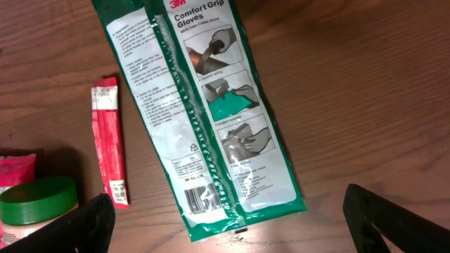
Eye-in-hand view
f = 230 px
If a scanner bar swept this photo starting at its right side, which would it pass over later, the red packet at (x=103, y=91) or the green glove pack?
(A) the red packet (B) the green glove pack

A

If this image were displayed mirrored, would the green lid show up on the right or left half?
(A) left (B) right

B

If the image were cropped to keep only x < width / 2, would the green lid be cut out?
(A) yes (B) no

B

If the photo were rotated 180 degrees, would the green glove pack be to the right or left of the red packet at (x=103, y=91)?
(A) left (B) right

A

Sliding a ruler held flat across the picture from its bottom edge upward, which of the red packet at (x=103, y=91) or the green glove pack does the ruler reach first?
(A) the red packet (B) the green glove pack

A

If a printer prints this photo starting from its bottom edge, which of the green glove pack or the red packet at (x=103, y=91) gets printed first?
(A) the red packet (B) the green glove pack

A

